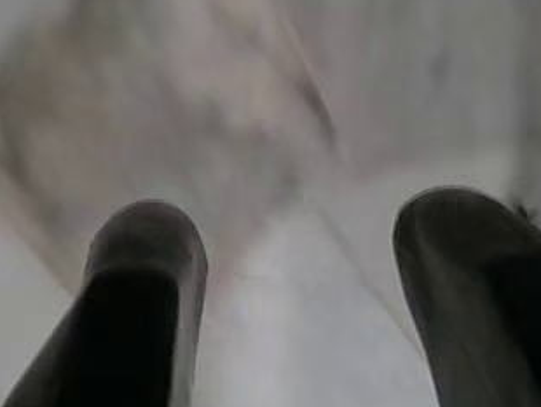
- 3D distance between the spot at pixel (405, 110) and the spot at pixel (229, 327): 0.26 m.
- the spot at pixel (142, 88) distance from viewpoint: 0.67 m.
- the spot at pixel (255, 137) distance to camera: 0.67 m.
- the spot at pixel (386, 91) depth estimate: 0.69 m.
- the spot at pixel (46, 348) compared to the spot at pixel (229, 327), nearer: The spot at pixel (46, 348).
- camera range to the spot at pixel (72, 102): 0.67 m.
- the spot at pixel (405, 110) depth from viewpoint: 0.68 m.
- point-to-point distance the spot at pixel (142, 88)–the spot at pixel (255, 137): 0.12 m.
